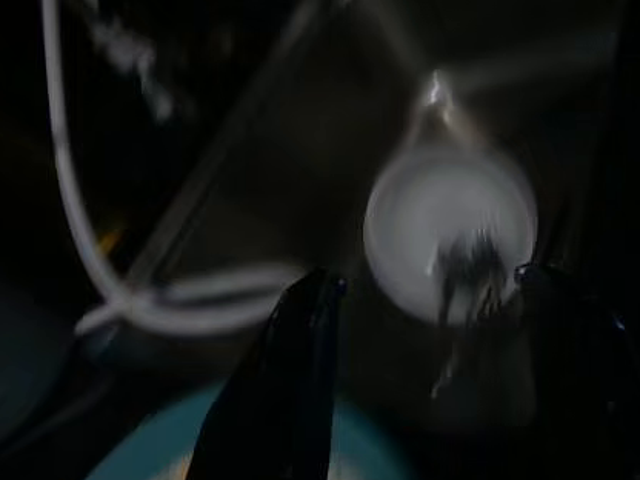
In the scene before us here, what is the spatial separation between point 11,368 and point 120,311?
3.05 inches

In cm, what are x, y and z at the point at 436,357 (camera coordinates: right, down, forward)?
(9.8, 9.9, 52.7)

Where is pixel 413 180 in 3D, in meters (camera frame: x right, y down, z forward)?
(0.086, -0.055, 0.570)

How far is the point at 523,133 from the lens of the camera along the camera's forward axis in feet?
2.134

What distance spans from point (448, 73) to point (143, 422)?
53.7 centimetres

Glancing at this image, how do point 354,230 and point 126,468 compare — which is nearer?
point 126,468

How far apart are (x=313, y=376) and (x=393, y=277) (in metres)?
0.499

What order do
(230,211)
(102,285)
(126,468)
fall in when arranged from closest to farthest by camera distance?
(126,468)
(102,285)
(230,211)

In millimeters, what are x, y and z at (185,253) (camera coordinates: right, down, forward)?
(-114, 10, 549)

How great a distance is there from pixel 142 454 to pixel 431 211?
0.369 meters

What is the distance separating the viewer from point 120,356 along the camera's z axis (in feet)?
1.434

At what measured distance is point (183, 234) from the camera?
551 millimetres

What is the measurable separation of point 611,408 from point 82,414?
39.6 cm

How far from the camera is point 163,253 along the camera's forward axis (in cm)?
54.0

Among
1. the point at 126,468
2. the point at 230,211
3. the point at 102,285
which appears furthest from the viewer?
the point at 230,211

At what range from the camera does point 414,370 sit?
53.3 cm

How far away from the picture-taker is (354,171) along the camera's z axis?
27.19 inches

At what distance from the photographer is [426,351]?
0.537 meters

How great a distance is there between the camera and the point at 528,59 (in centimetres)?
67.2

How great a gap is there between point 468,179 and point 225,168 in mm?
223

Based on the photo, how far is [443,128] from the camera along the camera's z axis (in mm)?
731

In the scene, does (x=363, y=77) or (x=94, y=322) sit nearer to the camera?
(x=94, y=322)

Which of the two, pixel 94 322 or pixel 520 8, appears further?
pixel 520 8
